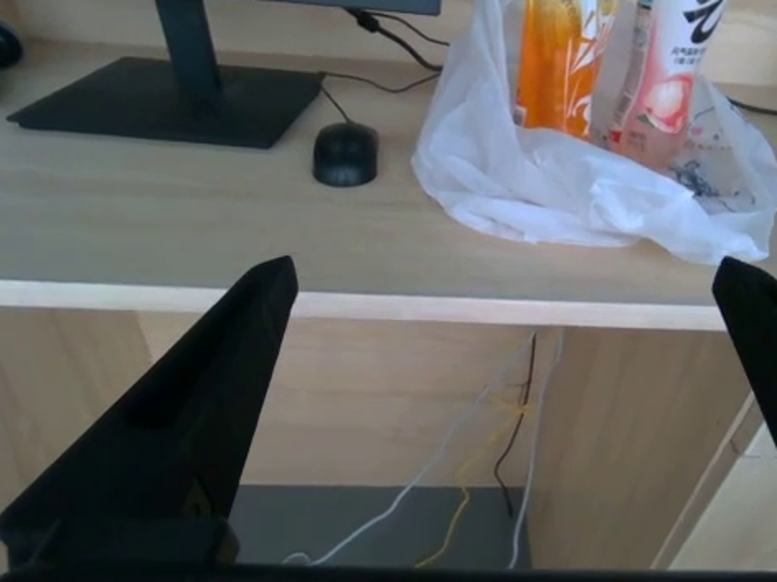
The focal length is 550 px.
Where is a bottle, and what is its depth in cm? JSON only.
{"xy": [571, 14], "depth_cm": 37.0}
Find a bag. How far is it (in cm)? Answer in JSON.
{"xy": [533, 187], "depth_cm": 35.9}
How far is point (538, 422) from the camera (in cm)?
102.1
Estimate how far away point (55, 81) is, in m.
0.548
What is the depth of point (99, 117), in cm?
47.1
